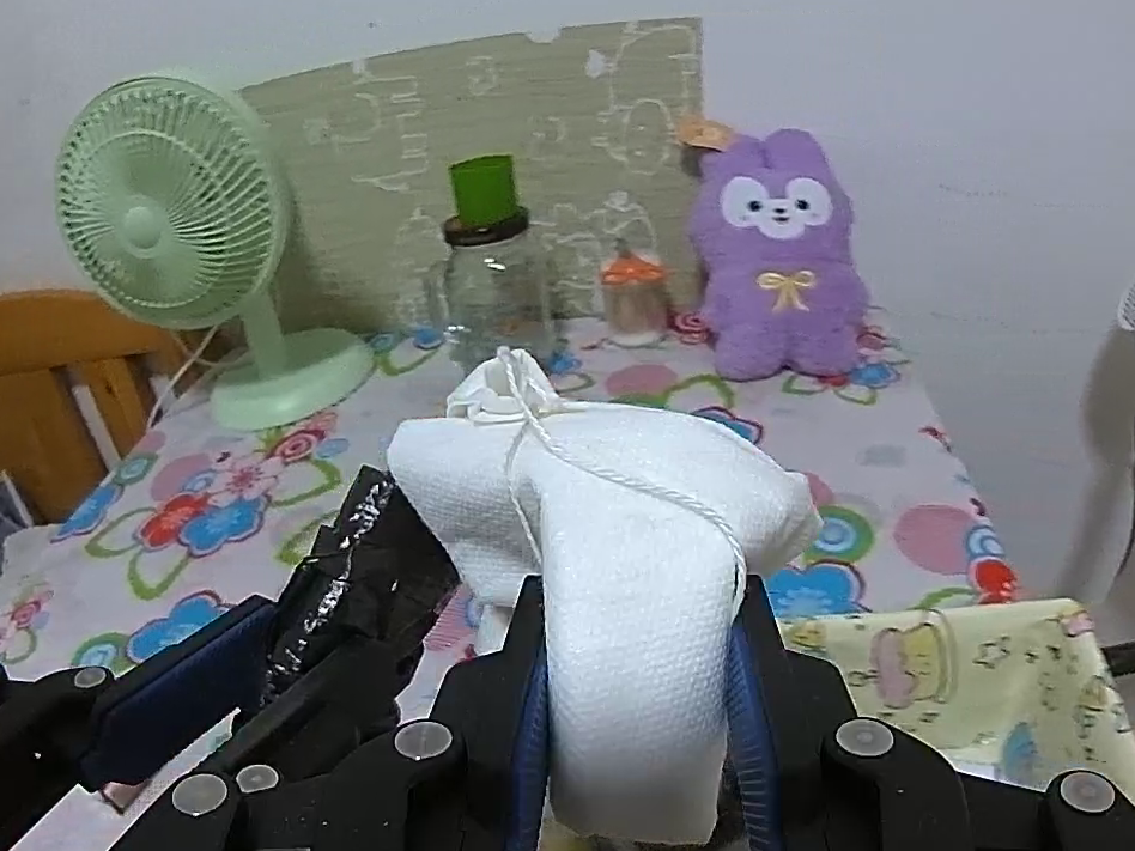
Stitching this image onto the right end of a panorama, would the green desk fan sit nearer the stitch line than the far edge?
yes
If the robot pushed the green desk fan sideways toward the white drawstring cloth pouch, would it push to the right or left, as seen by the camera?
right
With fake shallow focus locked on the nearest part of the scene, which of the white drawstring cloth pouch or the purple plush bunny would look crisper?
the white drawstring cloth pouch
